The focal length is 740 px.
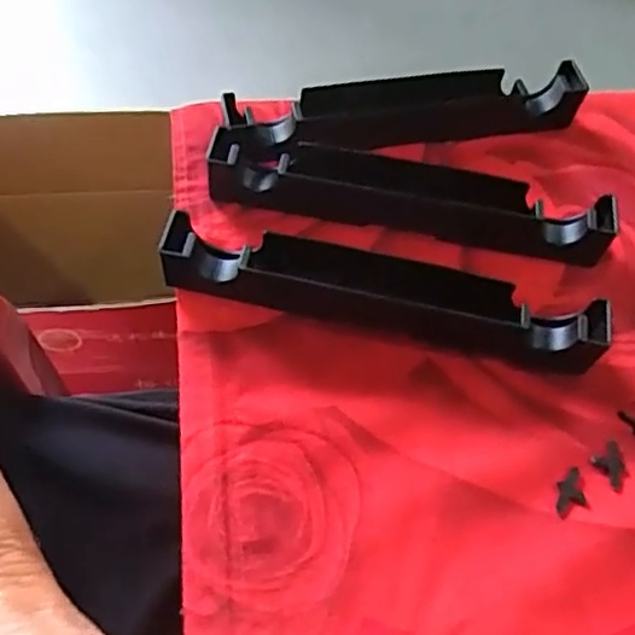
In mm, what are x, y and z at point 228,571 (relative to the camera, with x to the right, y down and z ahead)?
(-33, 95, 282)

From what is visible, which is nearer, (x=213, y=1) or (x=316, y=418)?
(x=316, y=418)

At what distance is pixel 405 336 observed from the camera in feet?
1.110

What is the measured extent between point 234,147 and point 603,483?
0.737 feet

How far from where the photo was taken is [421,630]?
0.279 m

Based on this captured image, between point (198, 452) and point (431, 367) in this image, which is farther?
point (431, 367)

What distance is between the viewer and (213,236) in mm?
364

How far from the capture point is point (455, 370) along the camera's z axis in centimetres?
33.6

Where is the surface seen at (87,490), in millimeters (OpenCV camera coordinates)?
(-112, 84, 365)

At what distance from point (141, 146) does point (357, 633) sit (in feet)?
1.886

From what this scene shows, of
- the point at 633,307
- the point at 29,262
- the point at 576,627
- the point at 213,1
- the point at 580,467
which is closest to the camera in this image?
the point at 576,627

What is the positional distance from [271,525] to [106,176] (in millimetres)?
557

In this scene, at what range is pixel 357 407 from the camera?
0.323 meters

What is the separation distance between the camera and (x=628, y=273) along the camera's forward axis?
372 millimetres

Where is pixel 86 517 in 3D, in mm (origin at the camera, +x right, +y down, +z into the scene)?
(-111, 96, 361)

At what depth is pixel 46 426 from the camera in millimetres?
379

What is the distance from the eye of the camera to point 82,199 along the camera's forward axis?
2.544 feet

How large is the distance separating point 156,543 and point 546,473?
0.598 feet

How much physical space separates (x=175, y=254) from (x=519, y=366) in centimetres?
16.2

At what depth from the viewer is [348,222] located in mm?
377

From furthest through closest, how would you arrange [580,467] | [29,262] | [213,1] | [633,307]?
[213,1] > [29,262] > [633,307] > [580,467]

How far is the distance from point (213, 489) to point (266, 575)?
0.039 m

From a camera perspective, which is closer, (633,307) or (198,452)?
(198,452)
